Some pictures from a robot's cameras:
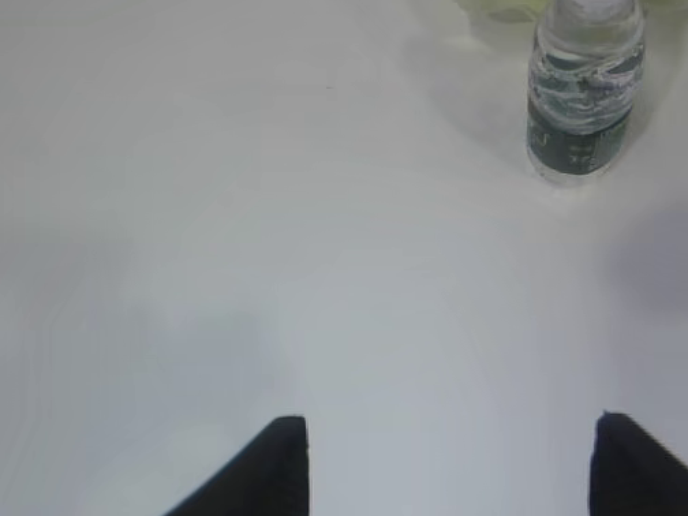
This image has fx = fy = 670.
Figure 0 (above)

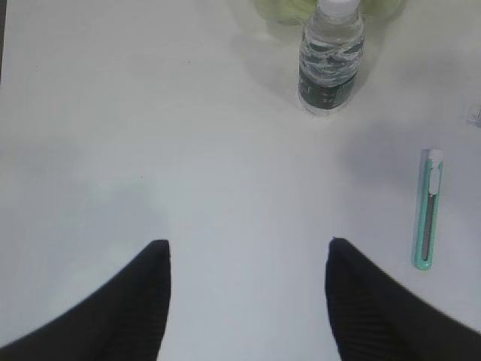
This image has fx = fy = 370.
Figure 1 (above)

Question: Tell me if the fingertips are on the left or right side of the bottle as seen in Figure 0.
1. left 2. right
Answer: 1

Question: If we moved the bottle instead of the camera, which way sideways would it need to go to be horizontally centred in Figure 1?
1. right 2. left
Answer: 2

